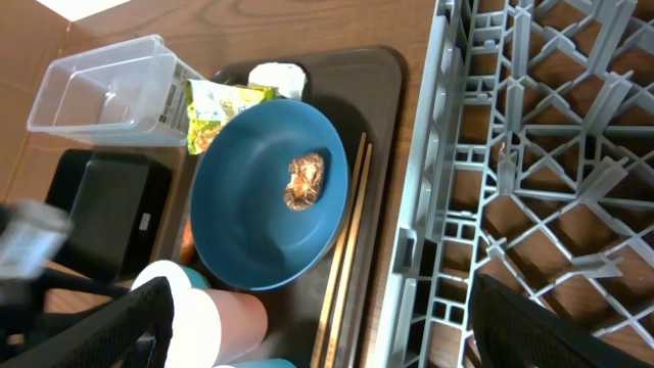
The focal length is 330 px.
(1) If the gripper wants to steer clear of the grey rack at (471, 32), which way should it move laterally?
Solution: left
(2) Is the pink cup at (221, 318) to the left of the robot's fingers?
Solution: Yes.
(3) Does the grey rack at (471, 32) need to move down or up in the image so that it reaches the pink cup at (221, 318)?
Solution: down
